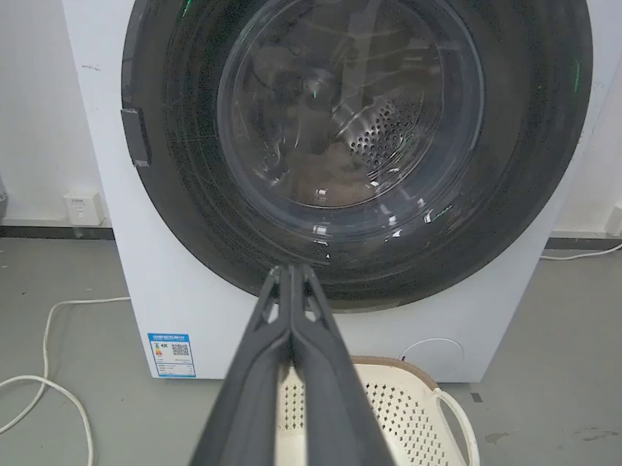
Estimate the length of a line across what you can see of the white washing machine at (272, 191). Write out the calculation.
Actual span ≈ 59.4 cm
Edge pixels: (105, 191), (567, 191)
Apparent span = 567 - 105 = 462 px
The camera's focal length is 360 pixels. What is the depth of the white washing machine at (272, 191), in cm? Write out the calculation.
Distance = focal length · actual span / apparent span = 360 · 59.4 / 462 = 46.3 cm
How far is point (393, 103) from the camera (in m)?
0.430
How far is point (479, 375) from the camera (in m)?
0.645
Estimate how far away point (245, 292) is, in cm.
54.0
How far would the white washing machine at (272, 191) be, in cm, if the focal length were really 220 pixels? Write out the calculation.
Distance = focal length · actual span / apparent span = 220 · 59.4 / 462 = 28.3 cm
